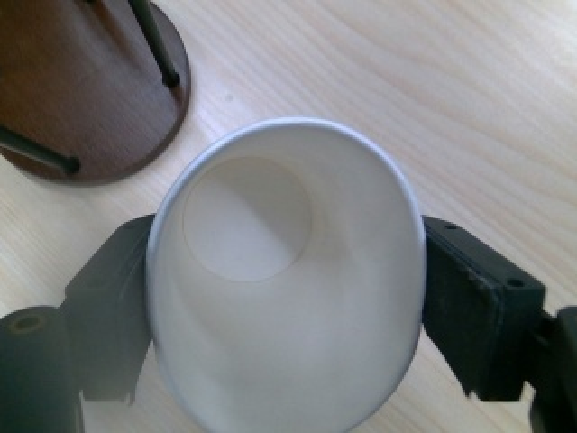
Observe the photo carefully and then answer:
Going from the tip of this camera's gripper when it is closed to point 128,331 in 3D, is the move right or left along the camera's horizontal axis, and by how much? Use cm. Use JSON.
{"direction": "left", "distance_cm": 2.7}

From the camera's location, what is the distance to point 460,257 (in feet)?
0.26

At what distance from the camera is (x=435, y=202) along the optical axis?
0.676ft

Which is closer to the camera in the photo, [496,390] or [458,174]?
[496,390]

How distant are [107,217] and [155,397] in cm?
9.0

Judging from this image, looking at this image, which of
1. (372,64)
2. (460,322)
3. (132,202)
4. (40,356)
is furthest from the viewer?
(372,64)

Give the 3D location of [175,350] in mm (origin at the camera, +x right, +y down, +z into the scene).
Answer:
(-24, 29, 82)

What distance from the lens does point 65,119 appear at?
18.1cm

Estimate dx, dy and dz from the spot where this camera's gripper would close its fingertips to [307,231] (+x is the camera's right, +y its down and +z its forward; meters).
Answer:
(0.010, 0.000, 0.055)

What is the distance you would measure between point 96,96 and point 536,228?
0.23 meters

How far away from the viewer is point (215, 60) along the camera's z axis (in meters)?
0.20

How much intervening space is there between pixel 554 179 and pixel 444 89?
0.238ft

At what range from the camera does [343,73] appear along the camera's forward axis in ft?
0.69

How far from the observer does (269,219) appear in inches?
6.53

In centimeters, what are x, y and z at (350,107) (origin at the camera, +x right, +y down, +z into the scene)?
(3.2, -5.7, 20.8)

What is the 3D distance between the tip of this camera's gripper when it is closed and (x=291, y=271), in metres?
0.06

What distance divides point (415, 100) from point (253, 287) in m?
0.13

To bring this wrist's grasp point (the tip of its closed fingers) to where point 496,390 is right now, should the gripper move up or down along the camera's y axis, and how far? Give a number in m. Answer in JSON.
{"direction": "down", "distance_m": 0.025}

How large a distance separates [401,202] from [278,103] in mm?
132

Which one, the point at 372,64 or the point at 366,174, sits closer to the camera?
the point at 366,174

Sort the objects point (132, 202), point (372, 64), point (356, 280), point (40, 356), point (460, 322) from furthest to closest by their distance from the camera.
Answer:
point (372, 64)
point (132, 202)
point (356, 280)
point (460, 322)
point (40, 356)

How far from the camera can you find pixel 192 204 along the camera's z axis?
0.530ft

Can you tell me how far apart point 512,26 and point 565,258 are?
12.6cm

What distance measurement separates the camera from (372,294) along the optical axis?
10.4 centimetres

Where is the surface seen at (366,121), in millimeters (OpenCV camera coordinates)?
(40, -49, 208)

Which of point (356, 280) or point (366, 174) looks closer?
point (366, 174)

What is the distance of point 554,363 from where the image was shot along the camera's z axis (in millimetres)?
65
